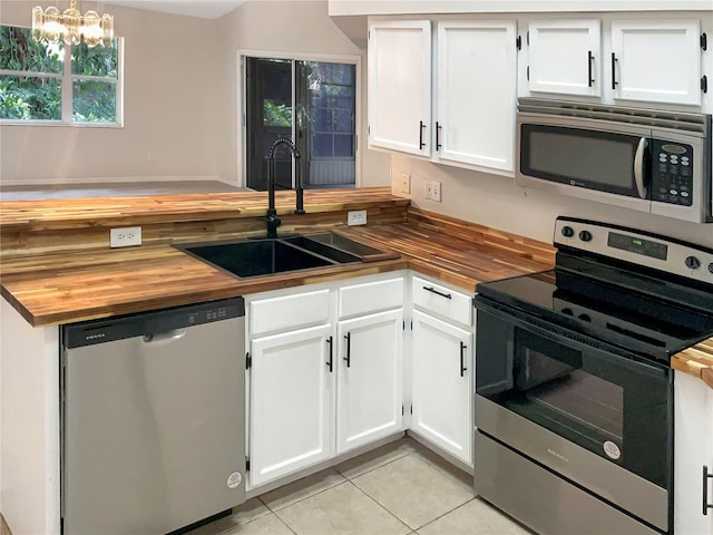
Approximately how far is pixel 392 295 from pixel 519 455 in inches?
30.1

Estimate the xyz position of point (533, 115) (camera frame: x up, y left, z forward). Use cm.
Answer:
(53, -61, 234)

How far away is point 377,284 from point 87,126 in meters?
7.72

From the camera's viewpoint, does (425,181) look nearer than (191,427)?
No

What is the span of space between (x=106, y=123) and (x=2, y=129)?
4.17 ft

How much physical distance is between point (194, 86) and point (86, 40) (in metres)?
1.48

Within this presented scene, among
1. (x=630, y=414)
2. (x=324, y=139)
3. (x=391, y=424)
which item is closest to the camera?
(x=630, y=414)

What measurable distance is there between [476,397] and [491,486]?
33 centimetres

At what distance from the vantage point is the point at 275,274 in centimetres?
235

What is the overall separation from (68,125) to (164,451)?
8051mm

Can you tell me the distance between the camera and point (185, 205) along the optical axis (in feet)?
9.32

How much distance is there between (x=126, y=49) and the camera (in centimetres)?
895

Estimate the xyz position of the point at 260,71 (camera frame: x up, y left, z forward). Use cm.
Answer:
(232, 114, 798)

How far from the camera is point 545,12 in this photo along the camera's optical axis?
2250 millimetres

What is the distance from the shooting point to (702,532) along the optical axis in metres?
1.76

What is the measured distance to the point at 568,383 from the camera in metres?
2.08

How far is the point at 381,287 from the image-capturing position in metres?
2.60

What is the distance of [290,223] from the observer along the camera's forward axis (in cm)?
300

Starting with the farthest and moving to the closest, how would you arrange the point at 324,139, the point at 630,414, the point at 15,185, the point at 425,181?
the point at 15,185, the point at 324,139, the point at 425,181, the point at 630,414

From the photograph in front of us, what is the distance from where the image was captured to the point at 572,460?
2.06 m

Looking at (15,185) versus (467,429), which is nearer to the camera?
(467,429)

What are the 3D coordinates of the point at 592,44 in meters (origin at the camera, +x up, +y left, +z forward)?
(0.71, -0.75, 2.13)

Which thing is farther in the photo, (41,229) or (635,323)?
(41,229)
